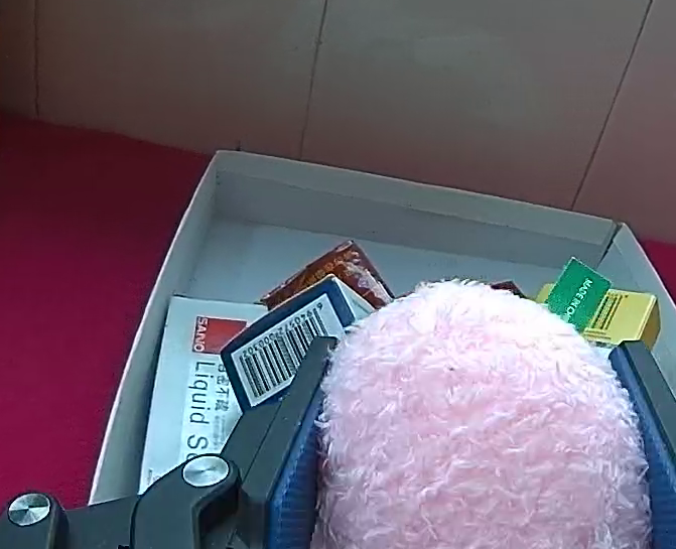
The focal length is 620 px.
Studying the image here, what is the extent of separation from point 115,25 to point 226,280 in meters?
0.186

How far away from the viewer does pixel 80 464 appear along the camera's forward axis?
0.741 ft

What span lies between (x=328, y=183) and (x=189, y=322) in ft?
0.433

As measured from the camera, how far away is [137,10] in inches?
13.92

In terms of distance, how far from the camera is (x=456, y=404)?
0.088m

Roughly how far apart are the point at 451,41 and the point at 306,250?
15.3cm

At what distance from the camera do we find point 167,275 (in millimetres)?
264

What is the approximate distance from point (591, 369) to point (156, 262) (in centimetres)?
26.7

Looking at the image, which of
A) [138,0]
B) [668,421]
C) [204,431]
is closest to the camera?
[668,421]

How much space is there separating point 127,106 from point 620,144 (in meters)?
0.339

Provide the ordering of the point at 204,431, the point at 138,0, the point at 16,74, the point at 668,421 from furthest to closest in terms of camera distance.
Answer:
1. the point at 16,74
2. the point at 138,0
3. the point at 204,431
4. the point at 668,421

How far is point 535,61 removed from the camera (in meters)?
0.357

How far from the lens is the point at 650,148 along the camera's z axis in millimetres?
388

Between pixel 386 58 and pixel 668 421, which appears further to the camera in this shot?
pixel 386 58

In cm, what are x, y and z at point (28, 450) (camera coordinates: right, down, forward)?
(-12.9, 7.3, 22.5)

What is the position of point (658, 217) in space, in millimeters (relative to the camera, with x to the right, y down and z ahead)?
(239, -41, 421)

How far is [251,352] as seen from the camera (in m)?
0.204

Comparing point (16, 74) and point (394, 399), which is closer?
point (394, 399)

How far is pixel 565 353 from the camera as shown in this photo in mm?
95

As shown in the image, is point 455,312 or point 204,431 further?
point 204,431

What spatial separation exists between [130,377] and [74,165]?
0.688 ft

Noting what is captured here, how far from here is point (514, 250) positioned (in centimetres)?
37.0

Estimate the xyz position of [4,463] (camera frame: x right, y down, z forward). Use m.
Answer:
(-0.137, 0.077, 0.217)
